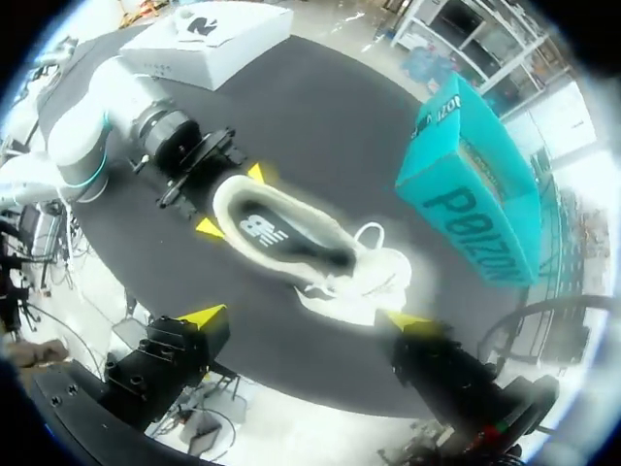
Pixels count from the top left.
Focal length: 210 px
**Question:** For the surface at x=435, y=204 and the surface at x=203, y=140, which is farther from the camera?
**Answer:** The surface at x=435, y=204, I'd say.

**Question:** What's the distance to the surface at x=234, y=398 from the camera position (centimetres)?
**Answer:** It's roughly 71.9 centimeters from the lens.

**Question:** Find the depth of the surface at x=370, y=331. (Unit: centimetres)
**Answer:** Somewhere near 29.8 centimeters.

**Question:** How distant is the surface at x=435, y=204 from the surface at x=324, y=404 (centimetres)?
**Answer:** Around 39.6 centimeters, point to point.

**Question:** Give me the range from the camera to the surface at x=320, y=410. (Unit: centimetres)
**Answer:** Its depth is about 94.4 centimeters.

